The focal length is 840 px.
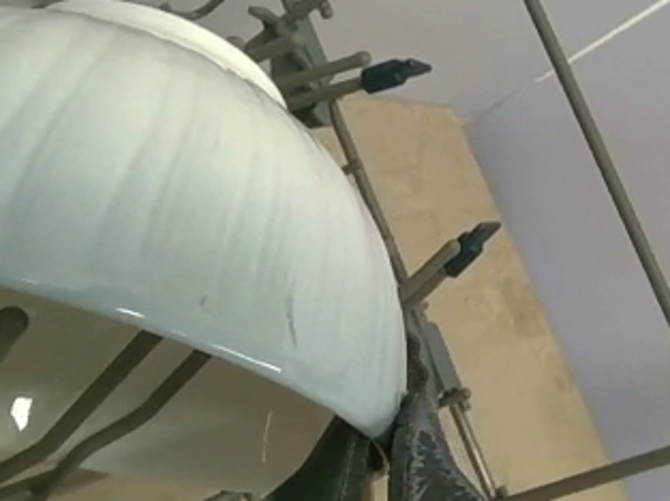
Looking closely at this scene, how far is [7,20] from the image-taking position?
0.12 metres

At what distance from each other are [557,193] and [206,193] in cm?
52.7

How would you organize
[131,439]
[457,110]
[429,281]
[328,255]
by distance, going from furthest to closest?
[457,110] > [429,281] > [131,439] > [328,255]

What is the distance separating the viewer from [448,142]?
561mm

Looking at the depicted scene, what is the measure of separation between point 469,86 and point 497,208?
4.30 inches

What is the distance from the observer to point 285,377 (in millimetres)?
109

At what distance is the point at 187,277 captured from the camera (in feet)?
0.34

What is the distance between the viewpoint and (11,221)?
97 millimetres

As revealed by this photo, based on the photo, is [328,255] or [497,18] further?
[497,18]

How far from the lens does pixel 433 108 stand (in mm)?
563

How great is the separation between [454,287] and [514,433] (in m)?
0.09

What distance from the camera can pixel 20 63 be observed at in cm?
11.0

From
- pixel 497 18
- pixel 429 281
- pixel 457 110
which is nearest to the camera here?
pixel 429 281

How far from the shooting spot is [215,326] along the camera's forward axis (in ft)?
0.34

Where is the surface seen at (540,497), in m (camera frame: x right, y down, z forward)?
(0.067, 0.081, 0.265)

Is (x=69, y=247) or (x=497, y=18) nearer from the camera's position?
(x=69, y=247)

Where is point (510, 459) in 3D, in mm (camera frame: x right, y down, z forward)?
(97, 115, 448)

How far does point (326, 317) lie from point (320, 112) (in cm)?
18.7

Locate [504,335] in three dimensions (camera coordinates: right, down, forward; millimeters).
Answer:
(104, 52, 503)

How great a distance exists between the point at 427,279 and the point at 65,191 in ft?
0.58

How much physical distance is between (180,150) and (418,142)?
427mm

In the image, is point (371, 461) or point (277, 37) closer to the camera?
point (371, 461)

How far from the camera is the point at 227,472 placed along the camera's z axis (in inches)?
7.01
